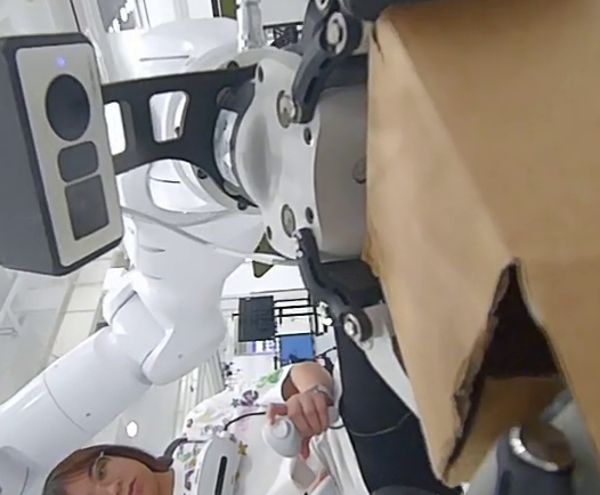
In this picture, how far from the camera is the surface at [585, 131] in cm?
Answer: 9.3 centimetres
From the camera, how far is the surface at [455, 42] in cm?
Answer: 11.4 centimetres
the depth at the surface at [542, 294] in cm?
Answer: 7.7 centimetres
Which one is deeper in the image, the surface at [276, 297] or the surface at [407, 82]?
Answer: the surface at [276, 297]
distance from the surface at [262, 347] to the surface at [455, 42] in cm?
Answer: 601.8 centimetres
